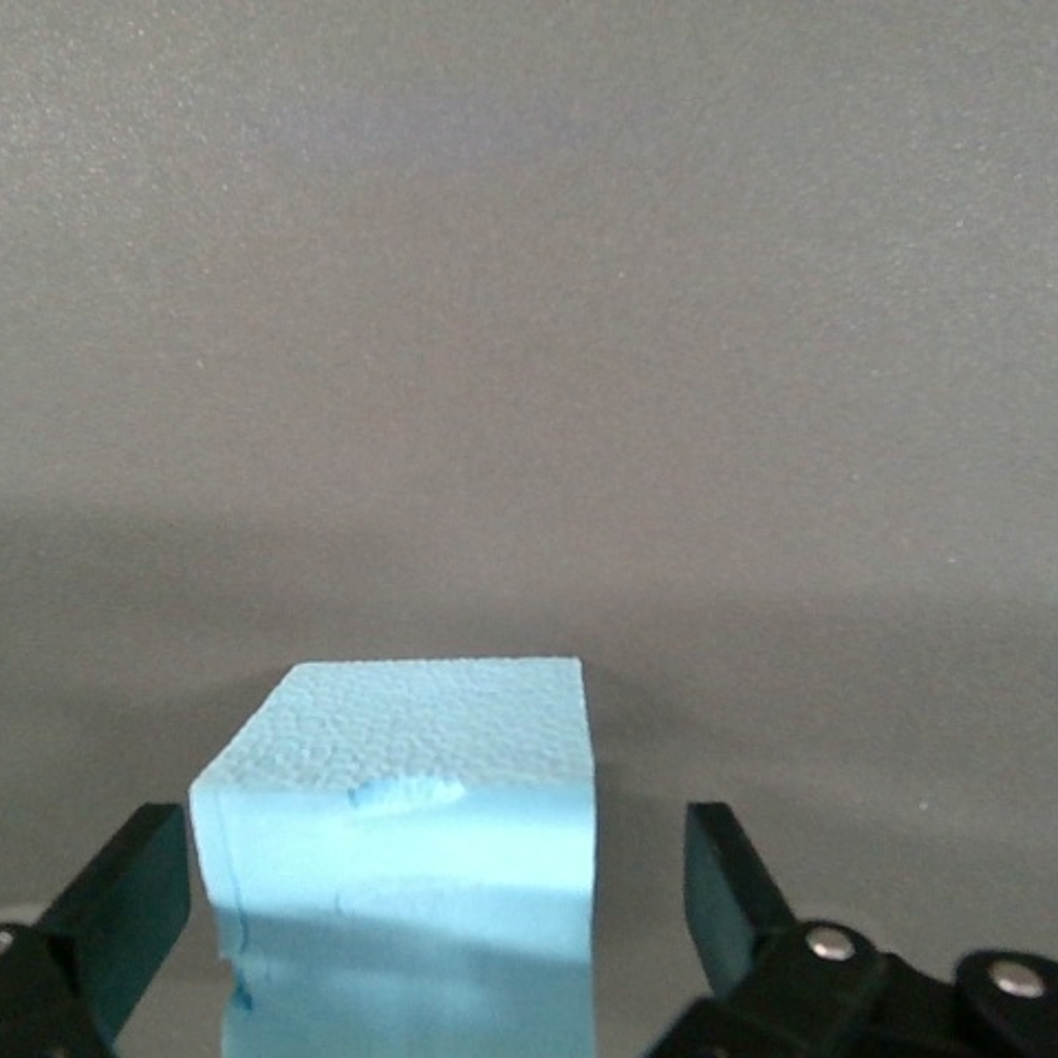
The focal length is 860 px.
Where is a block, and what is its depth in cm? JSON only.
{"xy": [393, 821], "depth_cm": 11.8}
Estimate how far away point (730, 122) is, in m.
0.15
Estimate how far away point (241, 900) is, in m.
0.12
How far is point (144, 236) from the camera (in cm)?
16.1
